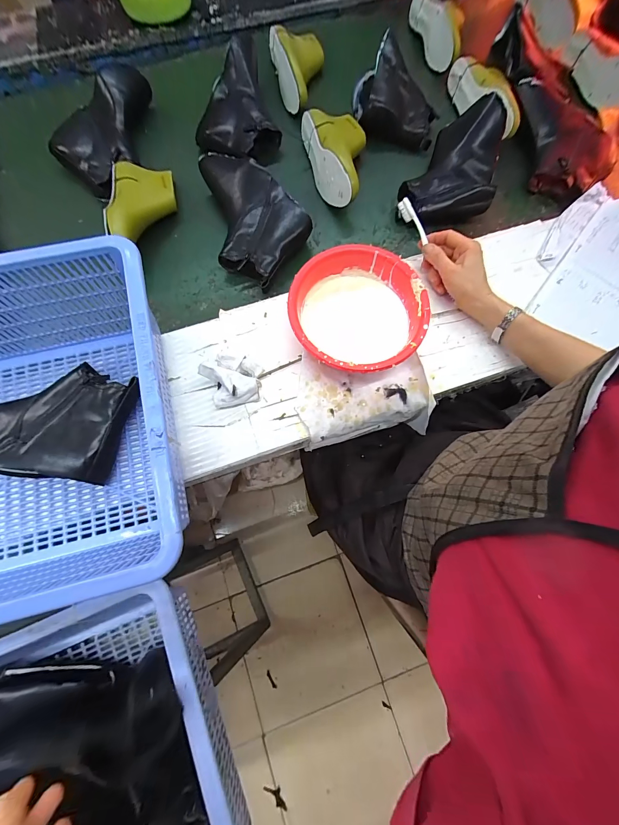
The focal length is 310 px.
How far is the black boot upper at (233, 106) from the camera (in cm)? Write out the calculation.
Edges: (240, 33), (240, 157)
True size ≈ 24.6 cm
Size in pixels = 157 - 33 = 124 px
Distance from the camera = focal length × true size / size in pixels = 310 × 24.6 / 124 = 61.5 cm
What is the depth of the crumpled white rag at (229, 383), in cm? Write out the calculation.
Edges: (198, 371), (260, 371)
True size ≈ 9.0 cm
Size in pixels = 260 - 198 = 62 px
Distance from the camera = focal length × true size / size in pixels = 310 × 9.0 / 62 = 45.0 cm
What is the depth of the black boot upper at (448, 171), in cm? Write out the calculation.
Edges: (505, 110), (422, 225)
True size ≈ 26.1 cm
Size in pixels = √((505 - 422)² + (225 - 110)²) = 142 px
Distance from the camera = focal length × true size / size in pixels = 310 × 26.1 / 142 = 57.0 cm
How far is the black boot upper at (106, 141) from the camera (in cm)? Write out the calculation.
Edges: (145, 78), (74, 175)
True size ≈ 24.0 cm
Size in pixels = √((145 - 74)² + (175 - 78)²) = 120 px
Distance from the camera = focal length × true size / size in pixels = 310 × 24.0 / 120 = 62.0 cm
